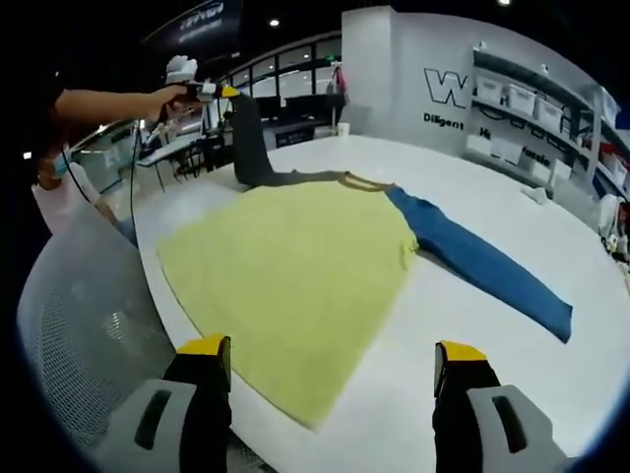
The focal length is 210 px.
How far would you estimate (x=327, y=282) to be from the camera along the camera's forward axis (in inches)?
9.07

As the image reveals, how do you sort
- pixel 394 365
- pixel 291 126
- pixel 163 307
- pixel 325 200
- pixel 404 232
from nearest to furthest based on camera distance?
pixel 394 365, pixel 163 307, pixel 404 232, pixel 325 200, pixel 291 126

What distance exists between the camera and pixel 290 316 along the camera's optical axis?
0.194 metres

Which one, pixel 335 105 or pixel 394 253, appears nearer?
pixel 394 253

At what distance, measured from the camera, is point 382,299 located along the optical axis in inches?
8.22

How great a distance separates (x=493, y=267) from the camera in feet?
0.761

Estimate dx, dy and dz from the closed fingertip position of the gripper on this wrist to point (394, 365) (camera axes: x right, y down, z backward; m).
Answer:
(0.047, 0.046, -0.024)

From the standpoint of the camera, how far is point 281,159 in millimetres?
675

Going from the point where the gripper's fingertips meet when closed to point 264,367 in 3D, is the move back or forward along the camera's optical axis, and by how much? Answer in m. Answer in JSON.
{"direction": "forward", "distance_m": 0.024}

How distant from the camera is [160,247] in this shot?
28.5 centimetres

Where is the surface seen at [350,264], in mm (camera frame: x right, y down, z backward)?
(29, 22, -252)

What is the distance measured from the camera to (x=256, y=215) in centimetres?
35.3

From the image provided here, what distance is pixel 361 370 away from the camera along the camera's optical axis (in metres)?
0.150

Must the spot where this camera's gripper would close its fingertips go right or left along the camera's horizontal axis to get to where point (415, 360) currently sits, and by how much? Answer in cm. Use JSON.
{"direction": "right", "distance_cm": 6.7}

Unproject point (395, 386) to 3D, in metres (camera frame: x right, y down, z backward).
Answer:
(0.056, 0.114, -0.135)

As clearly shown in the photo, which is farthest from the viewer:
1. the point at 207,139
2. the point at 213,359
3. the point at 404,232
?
the point at 207,139

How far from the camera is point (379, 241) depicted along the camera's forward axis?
28.6 cm

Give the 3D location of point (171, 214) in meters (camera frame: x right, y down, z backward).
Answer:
(-0.364, -0.075, -0.387)

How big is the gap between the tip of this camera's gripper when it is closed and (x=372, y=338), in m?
0.062

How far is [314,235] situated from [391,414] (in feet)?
0.805

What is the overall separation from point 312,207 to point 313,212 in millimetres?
19

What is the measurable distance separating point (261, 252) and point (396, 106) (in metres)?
2.772

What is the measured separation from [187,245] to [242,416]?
0.274 metres

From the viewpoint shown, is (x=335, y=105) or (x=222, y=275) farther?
(x=335, y=105)

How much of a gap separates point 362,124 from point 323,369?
2.778 meters

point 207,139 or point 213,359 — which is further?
point 207,139

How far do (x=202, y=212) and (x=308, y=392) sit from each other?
0.397 m
